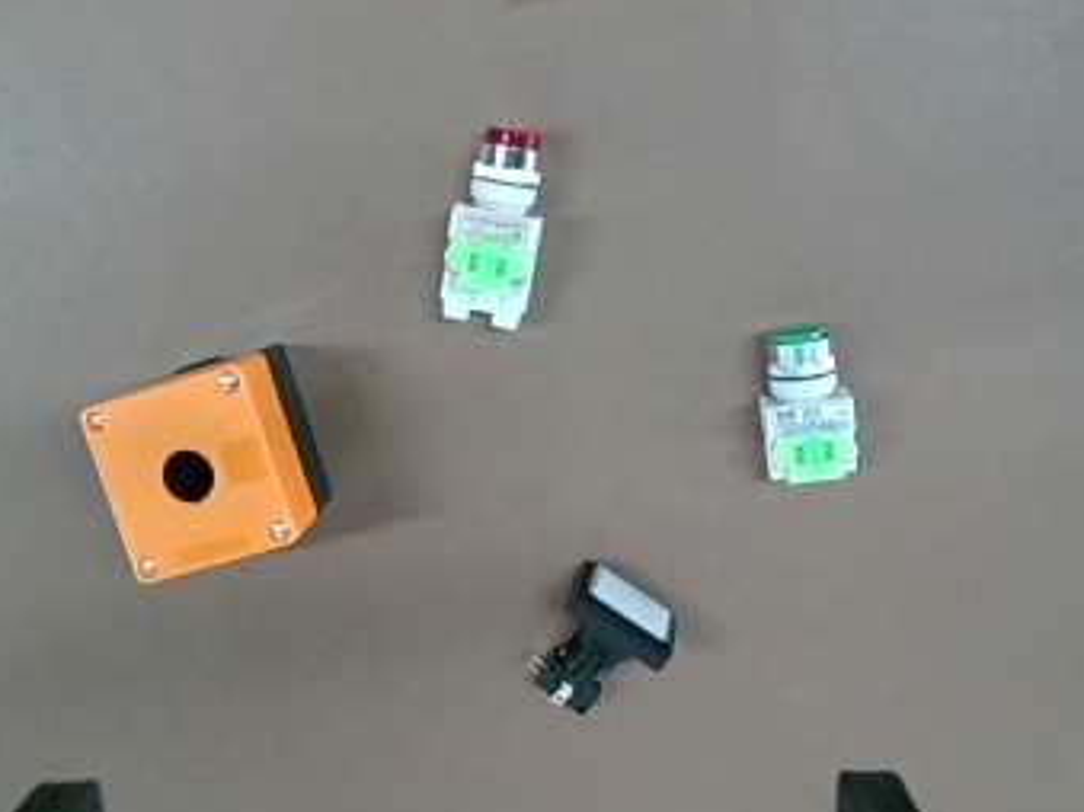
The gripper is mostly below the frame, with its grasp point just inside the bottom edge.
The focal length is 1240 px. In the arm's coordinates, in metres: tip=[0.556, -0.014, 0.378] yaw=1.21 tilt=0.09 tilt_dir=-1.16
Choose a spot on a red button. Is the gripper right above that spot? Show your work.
Red button: at (497, 231)
Going straight down, the gripper lands at: (590, 346)
Offset right in the picture ~ -0.037 m
Offset up in the picture ~ 0.052 m
Picture right, in the arm's axes = (cos(yaw), sin(yaw)) = (cos(1.21), sin(1.21)) = (0.353, 0.936)
Picture up, in the arm's axes = (-sin(yaw), cos(yaw)) = (-0.936, 0.353)
Move = offset right * picture right + offset up * picture up = -0.037 * (0.353, 0.936) + 0.052 * (-0.936, 0.353) = (-0.062, -0.016) m
New position = tip + move = (0.556, -0.014) + (-0.062, -0.016) = (0.494, -0.030) m
Distance to move = sqrt((-0.062)**2 + (-0.016)**2) = 0.064 m
Lined up (within 0.02 m)? 0.064 >= 0.02, so no
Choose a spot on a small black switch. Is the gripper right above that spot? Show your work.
Small black switch: at (602, 634)
Going straight down, the gripper lands at: (590, 346)
Offset right in the picture ~ 0.005 m
Offset up in the picture ~ -0.120 m
Picture right, in the arm's axes = (cos(yaw), sin(yaw)) = (cos(1.21), sin(1.21)) = (0.353, 0.936)
Picture up, in the arm's axes = (-sin(yaw), cos(yaw)) = (-0.936, 0.353)
Move = offset right * picture right + offset up * picture up = 0.005 * (0.353, 0.936) + (-0.120) * (-0.936, 0.353) = (0.114, -0.038) m
New position = tip + move = (0.556, -0.014) + (0.114, -0.038) = (0.670, -0.052) m
Distance to move = sqrt(0.114**2 + (-0.038)**2) = 0.120 m
Lined up (within 0.02 m)? 0.120 >= 0.02, so no
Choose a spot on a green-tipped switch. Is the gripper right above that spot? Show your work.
Green-tipped switch: at (807, 413)
Going straight down, the gripper lands at: (590, 346)
Offset right in the picture ~ 0.091 m
Offset up in the picture ~ -0.025 m
Picture right, in the arm's axes = (cos(yaw), sin(yaw)) = (cos(1.21), sin(1.21)) = (0.353, 0.936)
Picture up, in the arm's axes = (-sin(yaw), cos(yaw)) = (-0.936, 0.353)
Move = offset right * picture right + offset up * picture up = 0.091 * (0.353, 0.936) + (-0.025) * (-0.936, 0.353) = (0.056, 0.076) m
New position = tip + move = (0.556, -0.014) + (0.056, 0.076) = (0.612, 0.062) m
Distance to move = sqrt(0.056**2 + 0.076**2) = 0.094 m
Lined up (within 0.02 m)? 0.094 >= 0.02, so no
